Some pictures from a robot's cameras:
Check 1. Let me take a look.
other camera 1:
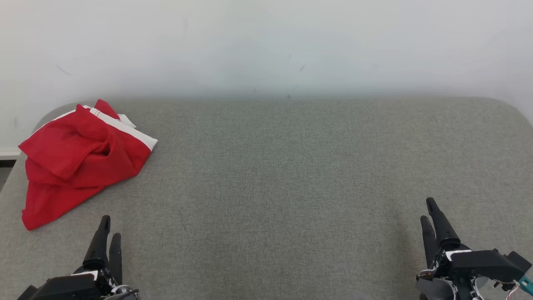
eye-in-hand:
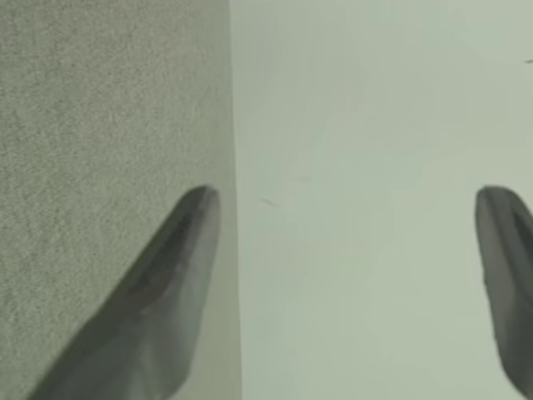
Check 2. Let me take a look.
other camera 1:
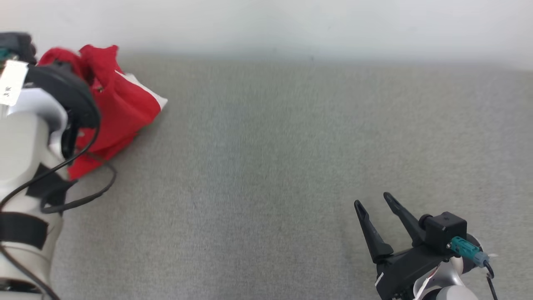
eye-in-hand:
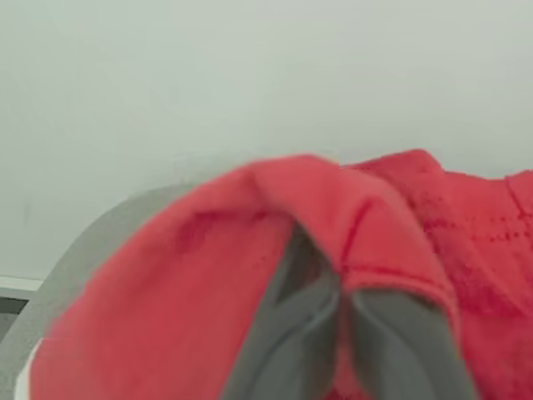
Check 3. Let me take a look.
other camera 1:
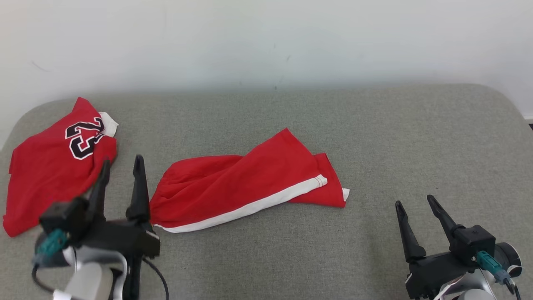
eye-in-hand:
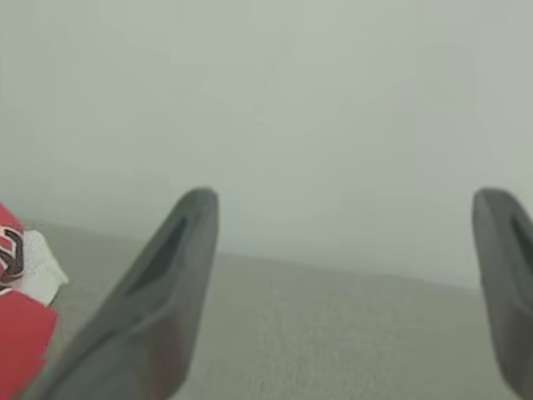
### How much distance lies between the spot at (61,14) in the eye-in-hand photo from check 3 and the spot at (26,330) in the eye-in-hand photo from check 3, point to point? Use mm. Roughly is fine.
287 millimetres

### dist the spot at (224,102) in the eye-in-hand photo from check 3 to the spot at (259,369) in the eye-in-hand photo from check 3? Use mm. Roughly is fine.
249 millimetres

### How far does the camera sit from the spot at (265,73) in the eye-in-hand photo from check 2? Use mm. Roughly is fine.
480 millimetres

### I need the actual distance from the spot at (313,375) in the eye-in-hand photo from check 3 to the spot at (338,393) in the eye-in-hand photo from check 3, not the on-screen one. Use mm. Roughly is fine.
18 millimetres

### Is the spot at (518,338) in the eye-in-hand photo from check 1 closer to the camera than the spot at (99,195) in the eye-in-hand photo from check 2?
yes

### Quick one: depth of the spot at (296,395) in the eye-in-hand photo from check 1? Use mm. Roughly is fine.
824 millimetres

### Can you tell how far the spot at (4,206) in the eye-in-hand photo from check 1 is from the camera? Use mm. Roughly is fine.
190 millimetres

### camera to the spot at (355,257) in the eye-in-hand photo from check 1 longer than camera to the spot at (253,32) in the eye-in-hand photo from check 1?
yes

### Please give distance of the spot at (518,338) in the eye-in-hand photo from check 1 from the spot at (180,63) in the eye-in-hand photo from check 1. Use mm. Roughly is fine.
244 millimetres

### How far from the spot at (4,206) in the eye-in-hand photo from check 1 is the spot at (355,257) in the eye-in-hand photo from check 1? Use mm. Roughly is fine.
531 millimetres

